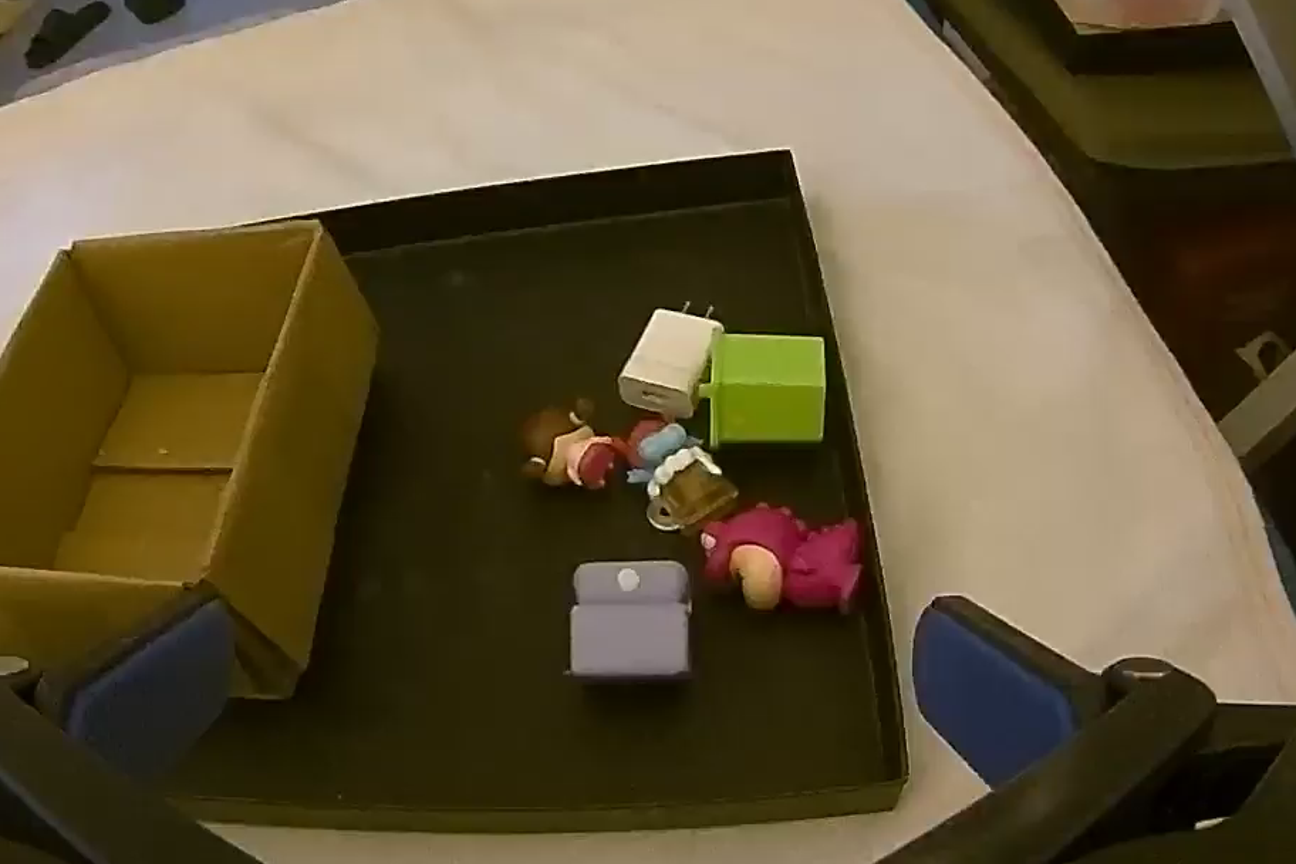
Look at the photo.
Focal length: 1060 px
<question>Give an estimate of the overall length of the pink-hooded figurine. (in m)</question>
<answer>0.060</answer>
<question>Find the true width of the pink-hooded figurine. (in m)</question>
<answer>0.038</answer>
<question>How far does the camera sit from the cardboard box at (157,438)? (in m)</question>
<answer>0.513</answer>
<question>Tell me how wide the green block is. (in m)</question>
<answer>0.051</answer>
